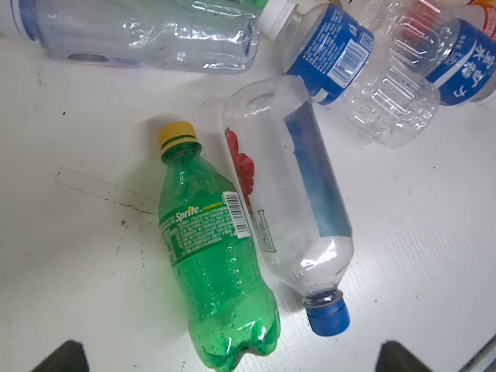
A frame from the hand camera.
The green bottle at pixel x=235, y=324 width (mm)?
Answer: 54 mm
Which object, the yellow cap at pixel x=178, y=132 or the green bottle at pixel x=235, y=324, has more distance to the camera?
Answer: the yellow cap
What would the green bottle at pixel x=235, y=324 measure tip to tip (mm)?
Answer: 153 mm
